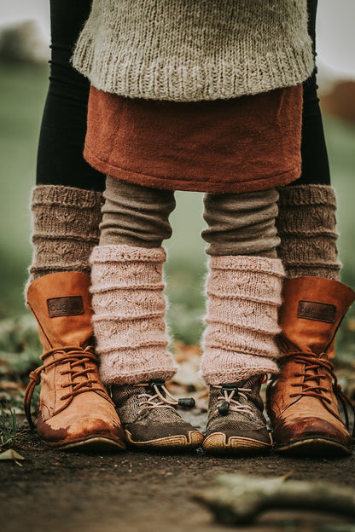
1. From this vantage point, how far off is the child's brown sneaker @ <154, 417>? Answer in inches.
43.8
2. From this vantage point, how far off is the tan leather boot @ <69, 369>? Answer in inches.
45.4
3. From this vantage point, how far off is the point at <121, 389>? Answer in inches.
45.4
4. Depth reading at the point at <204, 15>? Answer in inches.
41.8
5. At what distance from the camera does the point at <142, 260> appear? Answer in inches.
45.1
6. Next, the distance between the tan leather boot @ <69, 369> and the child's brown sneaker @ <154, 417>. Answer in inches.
4.9
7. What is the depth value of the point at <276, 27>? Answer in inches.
42.5
